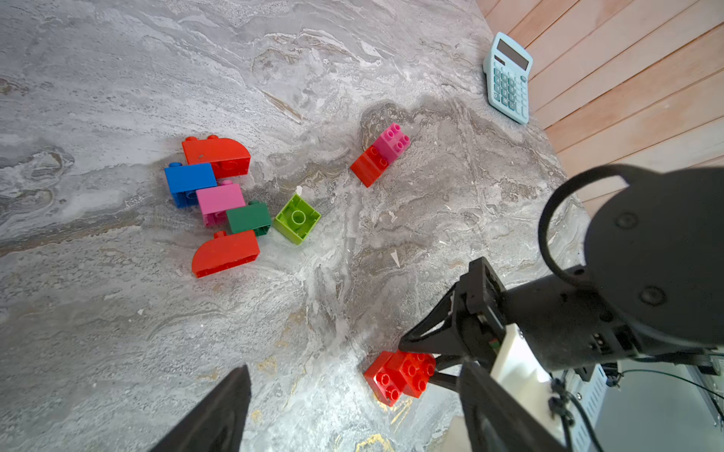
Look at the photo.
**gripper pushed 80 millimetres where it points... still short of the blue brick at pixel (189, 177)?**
Yes

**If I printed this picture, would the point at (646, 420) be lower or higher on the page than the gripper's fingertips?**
In the picture, the point at (646, 420) appears lower than the gripper's fingertips.

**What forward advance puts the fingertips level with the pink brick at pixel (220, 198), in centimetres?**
12.6 centimetres ahead.

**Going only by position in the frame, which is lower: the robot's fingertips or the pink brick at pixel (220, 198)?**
The robot's fingertips are lower in the frame.

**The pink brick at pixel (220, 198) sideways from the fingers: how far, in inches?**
Close to 4.2 inches to the left.

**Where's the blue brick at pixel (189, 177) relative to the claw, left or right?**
The answer is left.

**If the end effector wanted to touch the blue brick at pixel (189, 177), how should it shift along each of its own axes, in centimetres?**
The gripper should go 12.6 centimetres to the left, 3.5 centimetres up and 12.7 centimetres forward.

